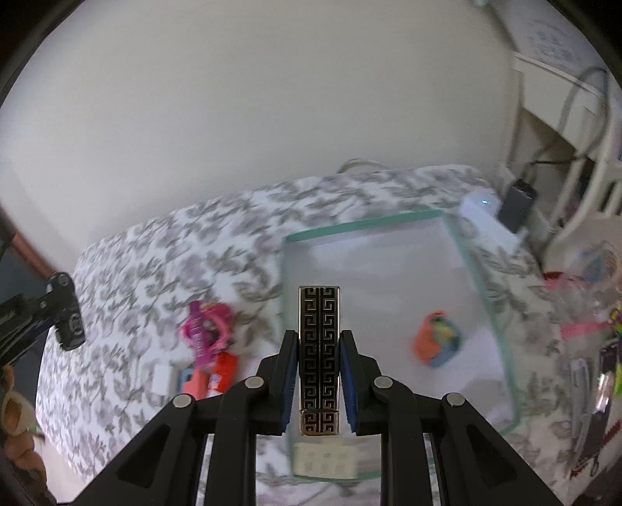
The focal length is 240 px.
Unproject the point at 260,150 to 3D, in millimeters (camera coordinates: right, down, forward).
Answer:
(-110, -248, 427)

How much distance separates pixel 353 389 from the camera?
79mm

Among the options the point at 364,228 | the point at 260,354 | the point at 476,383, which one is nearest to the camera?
the point at 476,383

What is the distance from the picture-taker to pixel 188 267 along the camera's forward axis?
377 millimetres

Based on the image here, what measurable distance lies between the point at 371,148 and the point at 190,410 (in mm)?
487

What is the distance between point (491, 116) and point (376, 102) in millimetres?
254

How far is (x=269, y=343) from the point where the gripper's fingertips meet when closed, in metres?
0.163

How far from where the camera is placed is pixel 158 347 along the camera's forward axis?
0.983 feet

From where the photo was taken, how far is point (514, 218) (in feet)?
0.774

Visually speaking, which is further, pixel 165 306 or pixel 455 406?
pixel 165 306

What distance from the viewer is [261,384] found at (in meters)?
0.076

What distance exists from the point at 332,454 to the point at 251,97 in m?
0.516

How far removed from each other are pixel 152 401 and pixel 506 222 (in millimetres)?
569

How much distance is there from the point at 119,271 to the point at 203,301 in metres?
0.327

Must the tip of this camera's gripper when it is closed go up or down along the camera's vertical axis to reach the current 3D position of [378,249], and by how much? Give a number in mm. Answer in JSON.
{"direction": "up", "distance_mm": 70}

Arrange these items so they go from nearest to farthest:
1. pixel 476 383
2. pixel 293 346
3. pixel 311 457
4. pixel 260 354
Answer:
pixel 293 346 → pixel 311 457 → pixel 476 383 → pixel 260 354

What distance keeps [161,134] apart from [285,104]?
0.277 meters

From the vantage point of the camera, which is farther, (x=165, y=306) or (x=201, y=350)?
(x=165, y=306)

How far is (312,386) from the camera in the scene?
107 millimetres

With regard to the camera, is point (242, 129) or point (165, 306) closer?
point (165, 306)

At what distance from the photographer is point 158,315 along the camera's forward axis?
33.4 centimetres

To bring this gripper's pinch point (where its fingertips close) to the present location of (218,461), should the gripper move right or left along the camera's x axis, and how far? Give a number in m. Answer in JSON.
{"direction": "left", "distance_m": 0.026}

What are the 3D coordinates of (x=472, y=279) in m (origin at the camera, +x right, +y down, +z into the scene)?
(0.191, 0.007, 0.247)

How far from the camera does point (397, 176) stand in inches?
15.79

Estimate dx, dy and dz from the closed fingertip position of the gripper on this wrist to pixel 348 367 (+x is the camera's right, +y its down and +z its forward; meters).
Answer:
(0.012, 0.001, -0.037)

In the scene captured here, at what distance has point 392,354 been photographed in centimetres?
23.6

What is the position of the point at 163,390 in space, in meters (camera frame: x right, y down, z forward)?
(-0.193, 0.149, 0.233)
